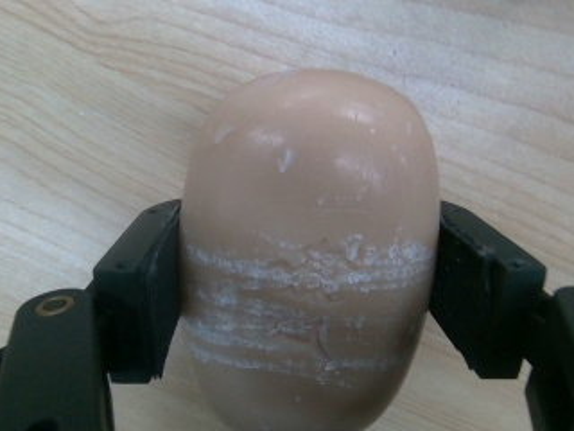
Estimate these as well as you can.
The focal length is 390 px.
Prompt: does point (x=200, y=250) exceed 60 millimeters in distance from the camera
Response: yes

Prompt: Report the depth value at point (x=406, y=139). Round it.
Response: About 8 centimeters.

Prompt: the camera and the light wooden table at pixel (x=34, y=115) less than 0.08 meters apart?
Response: no

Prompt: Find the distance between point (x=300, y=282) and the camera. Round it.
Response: About 8 centimeters.

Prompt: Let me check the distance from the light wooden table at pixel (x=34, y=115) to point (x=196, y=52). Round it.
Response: About 5 centimeters, straight-line.

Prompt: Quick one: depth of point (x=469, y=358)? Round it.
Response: I'd estimate 8 centimeters.

